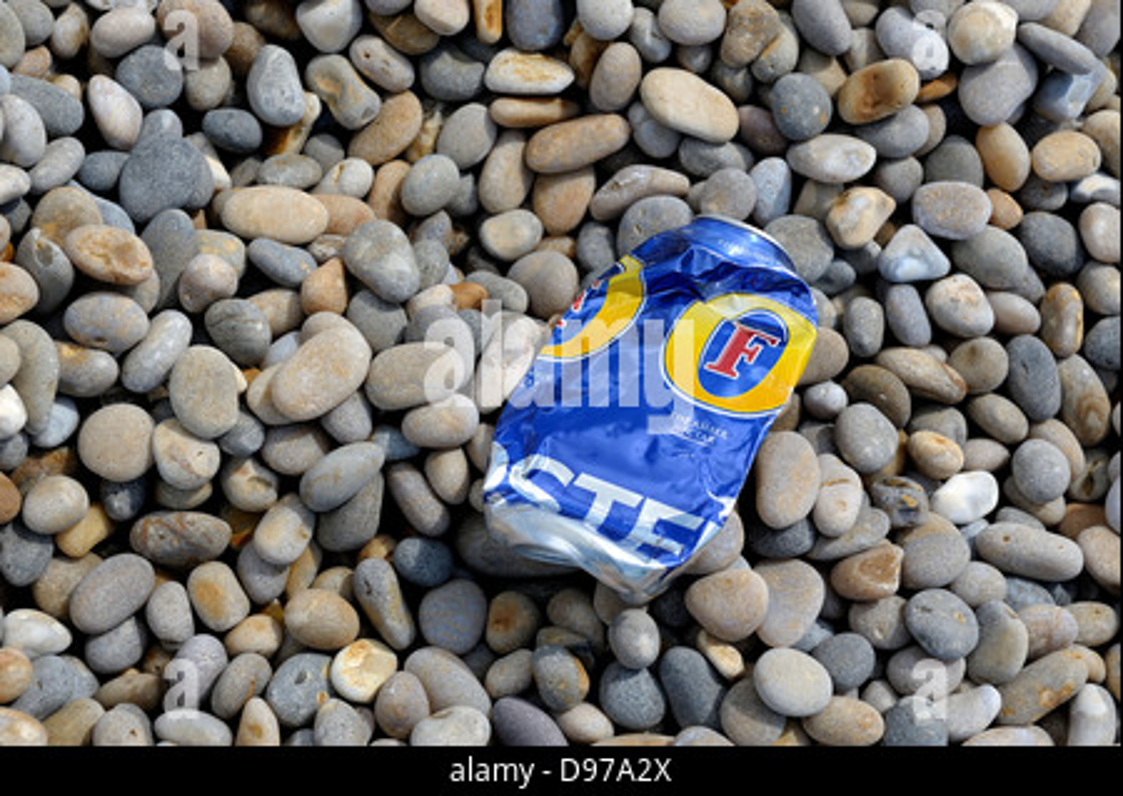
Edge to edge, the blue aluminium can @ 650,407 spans 3 inches.
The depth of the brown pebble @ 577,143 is 27 inches.
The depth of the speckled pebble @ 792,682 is 24 inches.
